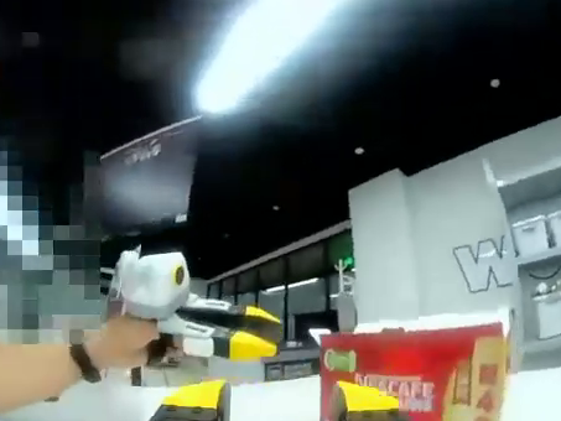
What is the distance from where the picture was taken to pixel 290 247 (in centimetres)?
445.6

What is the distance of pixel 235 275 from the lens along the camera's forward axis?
4.801 m

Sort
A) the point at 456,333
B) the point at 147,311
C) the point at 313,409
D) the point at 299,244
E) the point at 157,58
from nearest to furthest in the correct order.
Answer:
the point at 456,333 < the point at 147,311 < the point at 313,409 < the point at 157,58 < the point at 299,244

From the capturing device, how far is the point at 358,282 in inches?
101.17

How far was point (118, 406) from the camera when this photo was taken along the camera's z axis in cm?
31.2

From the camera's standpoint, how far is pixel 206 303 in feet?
0.998

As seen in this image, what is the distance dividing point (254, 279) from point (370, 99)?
3.749 meters

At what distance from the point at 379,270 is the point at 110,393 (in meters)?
2.480

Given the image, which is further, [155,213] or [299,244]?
[299,244]

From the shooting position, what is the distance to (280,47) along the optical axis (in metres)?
1.501

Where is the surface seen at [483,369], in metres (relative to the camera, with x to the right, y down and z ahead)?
(0.181, 0.127, 0.146)

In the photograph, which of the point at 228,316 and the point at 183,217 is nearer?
the point at 228,316

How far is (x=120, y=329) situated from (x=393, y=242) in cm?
254.9

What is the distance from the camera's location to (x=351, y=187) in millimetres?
3054

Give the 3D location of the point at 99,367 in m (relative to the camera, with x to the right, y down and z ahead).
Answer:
(-0.226, 0.179, 0.223)

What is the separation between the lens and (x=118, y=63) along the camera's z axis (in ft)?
4.941

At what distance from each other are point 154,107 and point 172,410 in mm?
2355

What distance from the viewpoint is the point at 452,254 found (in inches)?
82.46

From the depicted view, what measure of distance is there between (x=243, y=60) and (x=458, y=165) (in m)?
2.262

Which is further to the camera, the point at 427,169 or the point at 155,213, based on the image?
the point at 427,169

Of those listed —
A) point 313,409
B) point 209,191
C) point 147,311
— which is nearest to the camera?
point 147,311

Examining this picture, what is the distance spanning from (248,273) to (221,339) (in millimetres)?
4760

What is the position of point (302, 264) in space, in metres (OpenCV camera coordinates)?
(0.362, 0.871, 4.192)
